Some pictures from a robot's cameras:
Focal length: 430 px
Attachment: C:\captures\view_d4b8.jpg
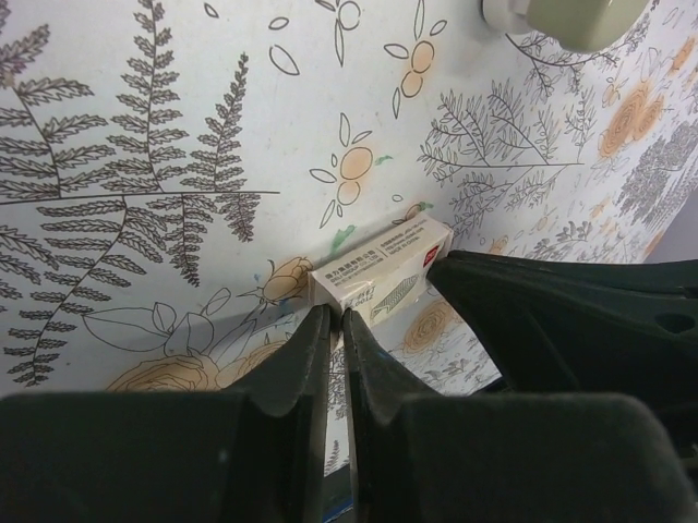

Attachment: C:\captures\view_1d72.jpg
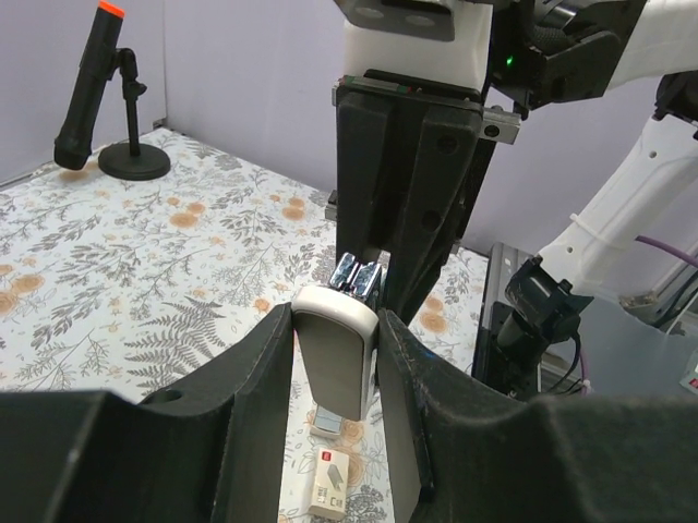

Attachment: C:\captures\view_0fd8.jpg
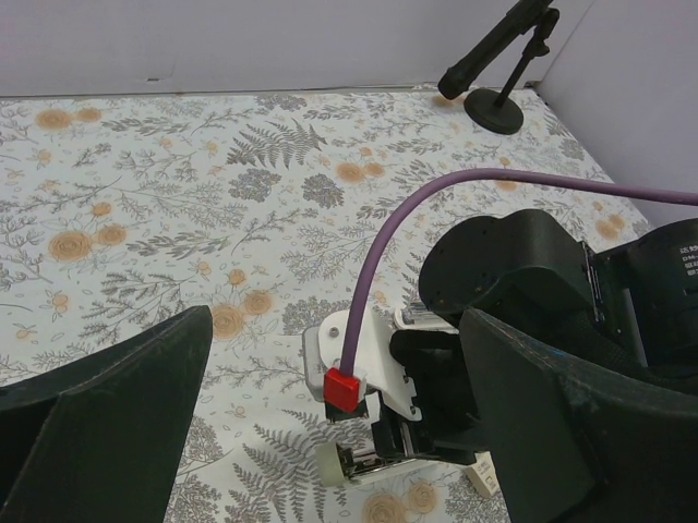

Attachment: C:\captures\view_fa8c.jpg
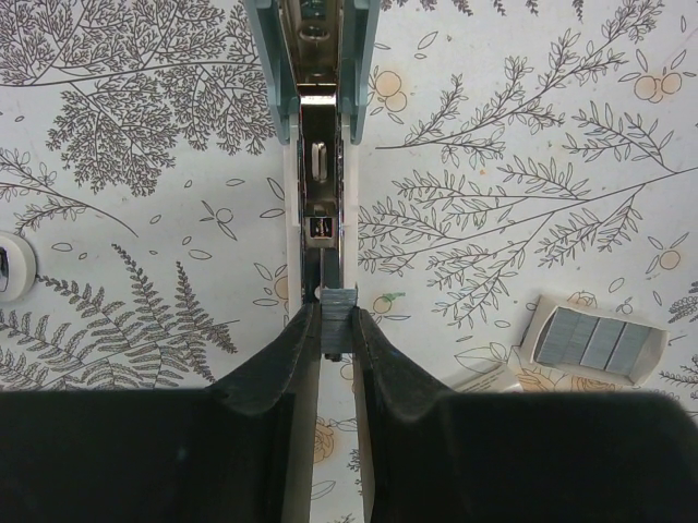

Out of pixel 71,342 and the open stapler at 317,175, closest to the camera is the open stapler at 317,175.
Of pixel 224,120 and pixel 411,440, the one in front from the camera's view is pixel 411,440.
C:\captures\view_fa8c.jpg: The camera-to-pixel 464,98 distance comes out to 7 inches.
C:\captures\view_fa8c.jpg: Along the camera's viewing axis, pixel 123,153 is 7 inches out.
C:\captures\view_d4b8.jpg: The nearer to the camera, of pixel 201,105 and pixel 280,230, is pixel 201,105.
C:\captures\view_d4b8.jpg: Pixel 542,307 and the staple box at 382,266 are 2 inches apart.
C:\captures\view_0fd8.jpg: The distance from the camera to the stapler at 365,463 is 14 inches.
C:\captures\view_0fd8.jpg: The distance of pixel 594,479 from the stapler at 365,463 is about 12 inches.
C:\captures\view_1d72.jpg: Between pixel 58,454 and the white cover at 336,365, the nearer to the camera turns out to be pixel 58,454.
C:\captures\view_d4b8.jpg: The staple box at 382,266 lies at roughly 6 inches from the camera.
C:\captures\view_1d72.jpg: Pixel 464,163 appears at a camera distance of 6 inches.
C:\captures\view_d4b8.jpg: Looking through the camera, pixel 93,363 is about 4 inches away.
